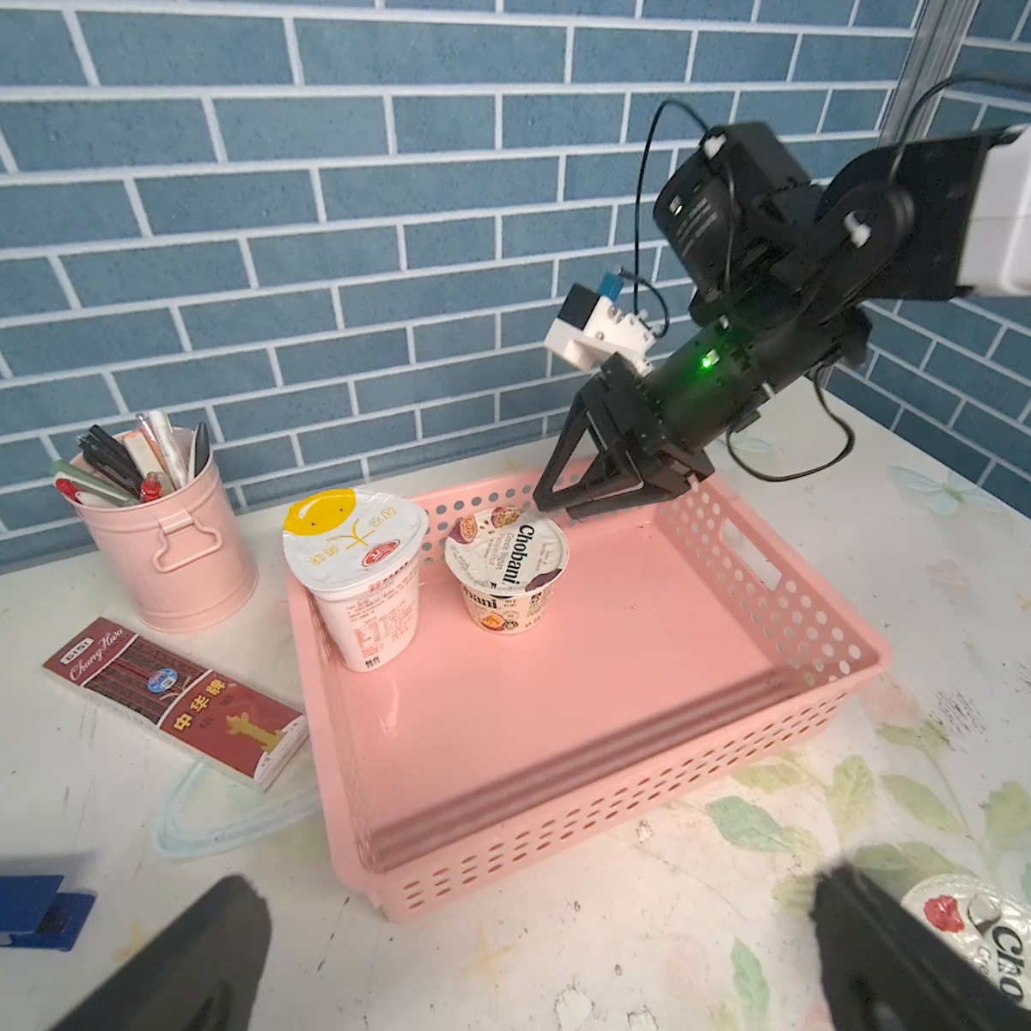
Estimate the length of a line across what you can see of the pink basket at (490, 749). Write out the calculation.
Actual size ≈ 32.9 cm
Opposite edges: (314, 754), (781, 539)
Apparent size = √((781 - 314)² + (754 - 539)²) = 514 px
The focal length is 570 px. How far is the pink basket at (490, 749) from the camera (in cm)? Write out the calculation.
Distance from the camera = focal length · actual size / apparent size = 570 · 32.9 / 514 = 36.5 cm
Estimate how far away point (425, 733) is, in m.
0.39
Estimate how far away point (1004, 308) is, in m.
0.61
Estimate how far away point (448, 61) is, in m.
0.43
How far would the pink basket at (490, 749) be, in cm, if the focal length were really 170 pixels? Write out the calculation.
Distance from the camera = focal length · actual size / apparent size = 170 · 32.9 / 514 = 10.9 cm
